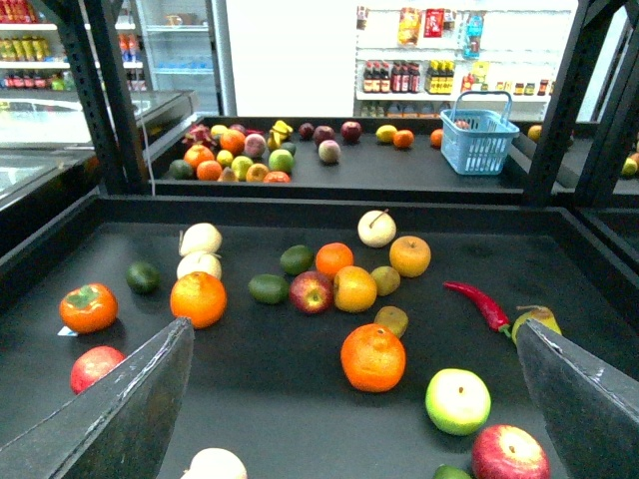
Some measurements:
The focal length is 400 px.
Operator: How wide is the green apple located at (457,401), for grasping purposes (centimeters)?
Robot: I'd estimate 8.7 cm.
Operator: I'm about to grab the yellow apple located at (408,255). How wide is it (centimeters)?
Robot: Probably around 8.5 cm.
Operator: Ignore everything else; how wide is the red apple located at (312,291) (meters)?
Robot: Something like 0.077 m.
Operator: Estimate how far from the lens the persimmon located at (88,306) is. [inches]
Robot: About 26.4 in from the camera.
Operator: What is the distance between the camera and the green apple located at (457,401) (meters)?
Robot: The depth is 0.524 m.
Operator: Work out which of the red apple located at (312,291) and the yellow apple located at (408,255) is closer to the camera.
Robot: The red apple is closest.
